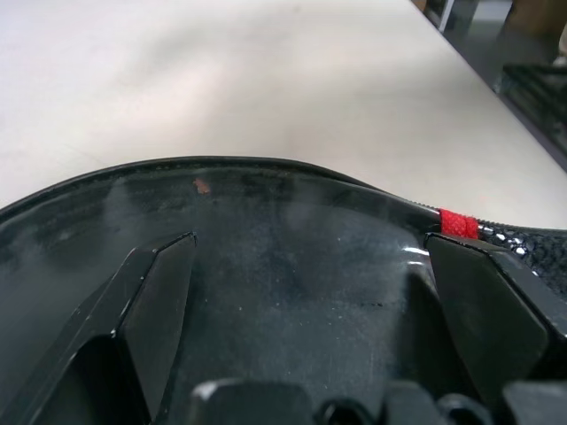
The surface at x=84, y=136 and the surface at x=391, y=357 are 170 millimetres apart.
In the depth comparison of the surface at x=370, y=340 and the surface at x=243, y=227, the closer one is the surface at x=370, y=340.
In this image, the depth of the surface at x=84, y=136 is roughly 173 millimetres.
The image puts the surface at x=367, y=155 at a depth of 168 millimetres.
